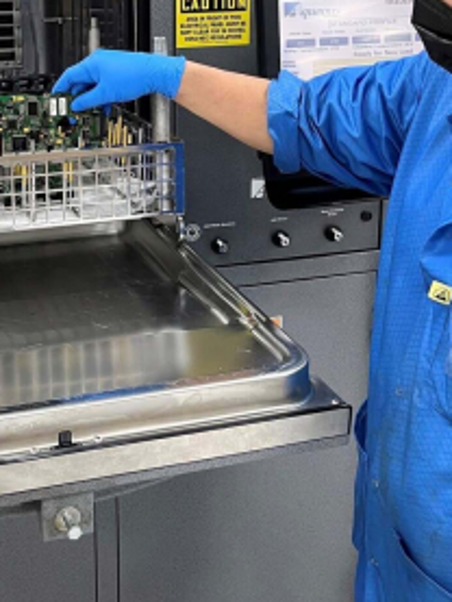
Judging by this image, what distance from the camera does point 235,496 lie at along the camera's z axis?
6.10ft

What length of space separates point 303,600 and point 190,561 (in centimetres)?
30

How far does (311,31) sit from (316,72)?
0.07 m

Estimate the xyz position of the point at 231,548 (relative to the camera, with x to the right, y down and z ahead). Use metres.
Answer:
(0.01, 0.47, 1.89)

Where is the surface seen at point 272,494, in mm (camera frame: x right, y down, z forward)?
(86, 364, 1899)

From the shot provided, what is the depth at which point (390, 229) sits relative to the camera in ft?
4.28

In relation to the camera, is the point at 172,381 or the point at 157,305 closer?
the point at 172,381

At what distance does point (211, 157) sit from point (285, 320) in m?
0.36

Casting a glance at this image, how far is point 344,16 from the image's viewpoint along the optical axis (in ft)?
5.46

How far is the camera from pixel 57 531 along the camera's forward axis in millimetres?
1131

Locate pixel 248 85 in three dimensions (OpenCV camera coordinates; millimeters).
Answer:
(37, -341, 1488)

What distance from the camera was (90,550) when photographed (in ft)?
5.76

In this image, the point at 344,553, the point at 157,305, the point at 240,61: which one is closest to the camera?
the point at 157,305

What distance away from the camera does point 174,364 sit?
45.9 inches

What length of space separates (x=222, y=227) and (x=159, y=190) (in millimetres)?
343

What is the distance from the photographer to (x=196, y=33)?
158 centimetres

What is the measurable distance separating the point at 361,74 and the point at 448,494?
2.06 feet

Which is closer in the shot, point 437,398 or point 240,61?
point 437,398

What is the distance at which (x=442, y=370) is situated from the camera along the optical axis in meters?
1.15

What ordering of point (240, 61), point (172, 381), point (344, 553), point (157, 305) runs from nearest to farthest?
1. point (172, 381)
2. point (157, 305)
3. point (240, 61)
4. point (344, 553)

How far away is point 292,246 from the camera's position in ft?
5.85

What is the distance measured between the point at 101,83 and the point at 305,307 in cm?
65

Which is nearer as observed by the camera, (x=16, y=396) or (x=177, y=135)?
(x=16, y=396)
